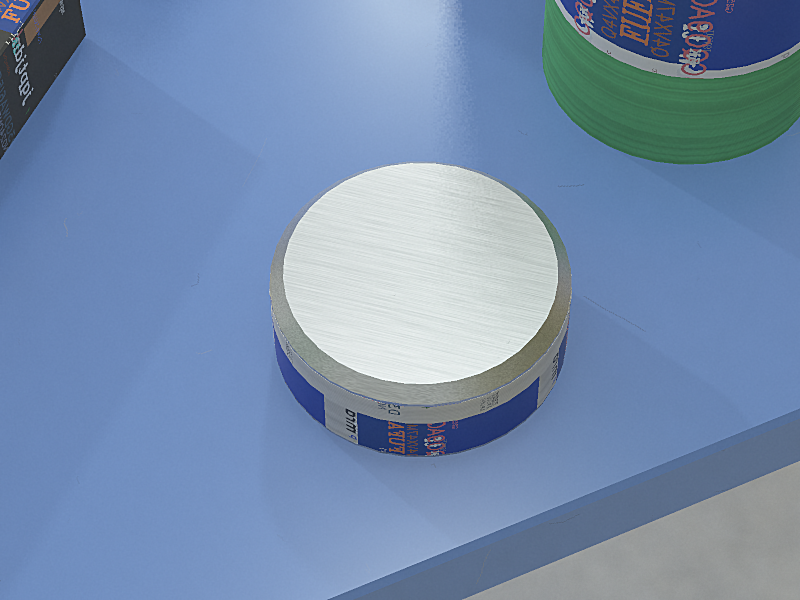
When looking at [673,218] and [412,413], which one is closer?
[412,413]

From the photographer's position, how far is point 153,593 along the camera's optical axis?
0.59 metres

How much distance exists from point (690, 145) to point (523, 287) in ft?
0.31

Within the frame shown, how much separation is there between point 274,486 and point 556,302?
9.4 cm

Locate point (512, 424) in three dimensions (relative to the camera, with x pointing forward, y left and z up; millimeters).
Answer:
(611, -32, -35)

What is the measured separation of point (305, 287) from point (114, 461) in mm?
74

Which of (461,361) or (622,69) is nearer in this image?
(461,361)

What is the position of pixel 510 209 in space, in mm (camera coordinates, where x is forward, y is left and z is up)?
(621, -32, 26)

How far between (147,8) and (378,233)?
5.80 inches

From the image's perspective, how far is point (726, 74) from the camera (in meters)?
0.64

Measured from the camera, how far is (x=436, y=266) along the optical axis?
0.61 metres

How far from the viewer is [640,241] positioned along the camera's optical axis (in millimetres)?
658

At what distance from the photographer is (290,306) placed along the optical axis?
1.973 ft

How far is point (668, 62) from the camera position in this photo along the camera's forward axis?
63.9cm

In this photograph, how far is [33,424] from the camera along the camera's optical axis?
62.1 cm

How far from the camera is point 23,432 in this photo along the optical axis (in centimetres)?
61.9

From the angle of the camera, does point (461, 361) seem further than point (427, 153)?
No

